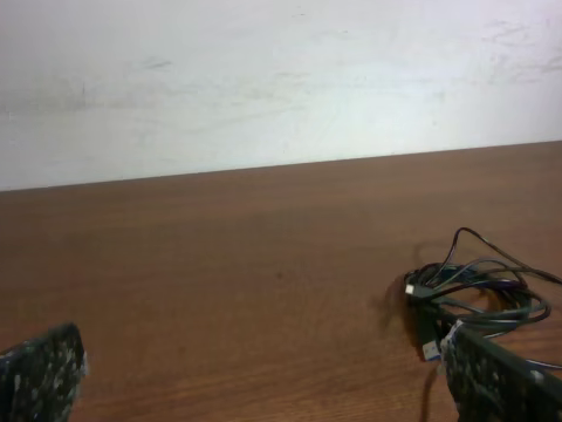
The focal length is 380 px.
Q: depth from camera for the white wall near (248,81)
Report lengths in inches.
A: About 22.6 inches.
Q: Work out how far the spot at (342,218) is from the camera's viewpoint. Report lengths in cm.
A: About 49.2 centimetres.
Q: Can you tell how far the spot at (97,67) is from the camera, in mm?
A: About 525 millimetres.
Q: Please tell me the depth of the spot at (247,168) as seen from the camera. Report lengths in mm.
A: About 639 millimetres.
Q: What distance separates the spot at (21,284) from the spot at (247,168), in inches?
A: About 14.3 inches.
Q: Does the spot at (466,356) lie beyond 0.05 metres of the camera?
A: Yes.
